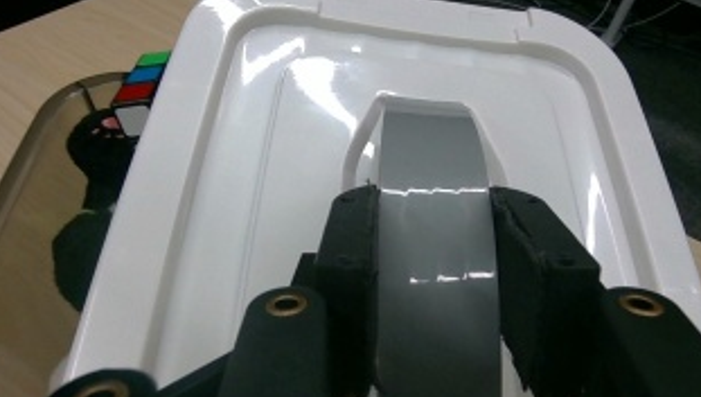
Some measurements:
Depth of pixel (600, 138) from the viewer in centimetres?

16.5

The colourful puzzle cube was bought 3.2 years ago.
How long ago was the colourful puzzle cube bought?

3.2 years ago

The lid seen at (255, 181) or pixel (233, 303): which one is nearer the camera?

pixel (233, 303)

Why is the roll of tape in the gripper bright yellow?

The roll of tape in the gripper is grey, not yellow.

So is pixel (350, 201) further from the camera than 15 centimetres, would you say? True or false?

false

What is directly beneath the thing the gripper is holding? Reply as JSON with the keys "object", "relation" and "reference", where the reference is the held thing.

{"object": "white plastic lid or tray", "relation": "under", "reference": "held roll"}

From where this photo was taken, how far away is pixel (659, 34) in centimetres?

186.8

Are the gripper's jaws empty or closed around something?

Closed around something

